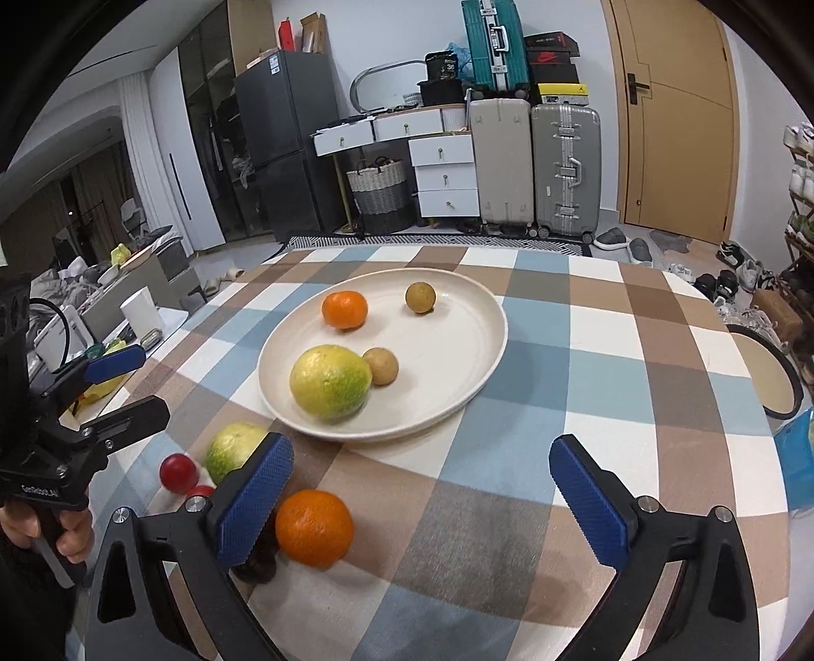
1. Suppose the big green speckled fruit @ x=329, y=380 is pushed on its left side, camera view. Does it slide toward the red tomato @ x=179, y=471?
No
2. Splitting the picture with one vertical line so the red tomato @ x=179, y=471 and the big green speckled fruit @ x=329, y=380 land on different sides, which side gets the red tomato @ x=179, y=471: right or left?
Left
